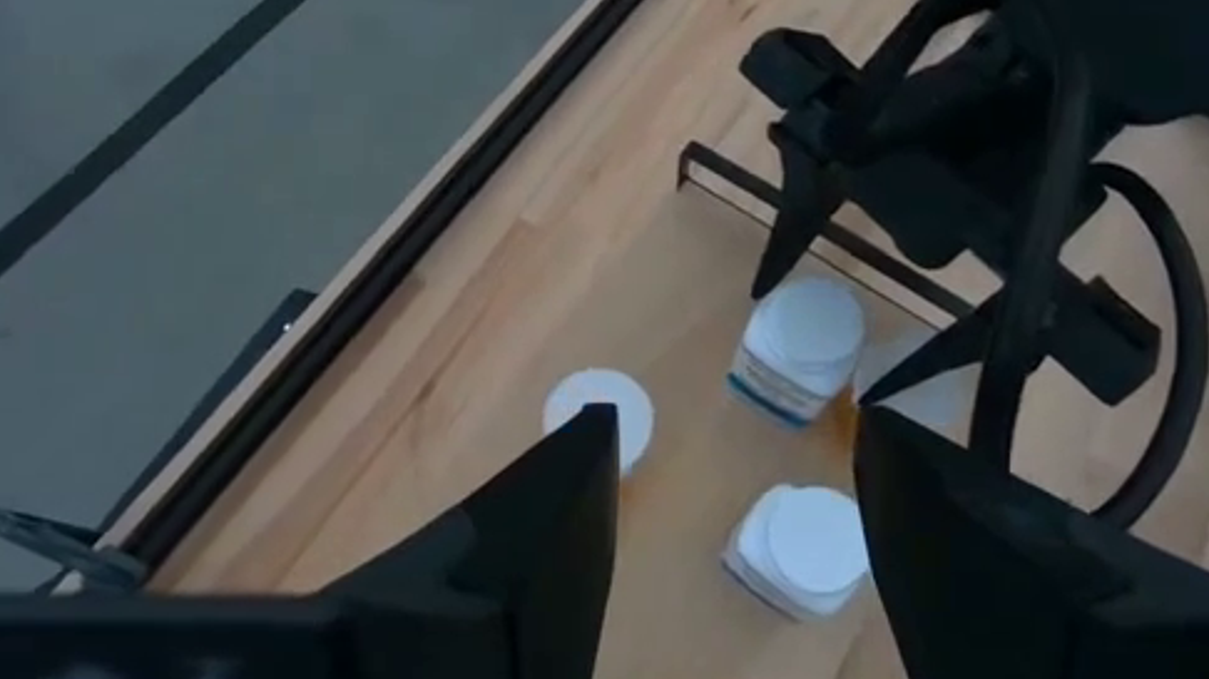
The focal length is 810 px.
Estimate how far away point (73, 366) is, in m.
1.36
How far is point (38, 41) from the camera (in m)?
1.63
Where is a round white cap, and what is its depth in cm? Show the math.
Position in the image: (812, 526)
Opposite edges: (803, 489), (829, 593)
Apparent size = √((829 − 803)² + (593 − 489)²) = 107 px
True size ≈ 3.8 cm
Depth = focal length × true size / apparent size = 810 × 3.8 / 107 = 28.8 cm
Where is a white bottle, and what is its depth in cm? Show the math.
Position in the image: (797, 354)
Opposite edges: (749, 320), (851, 371)
Apparent size = √((851 − 749)² + (371 − 320)²) = 114 px
True size ≈ 4.8 cm
Depth = focal length × true size / apparent size = 810 × 4.8 / 114 = 34.1 cm
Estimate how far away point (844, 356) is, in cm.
33.0
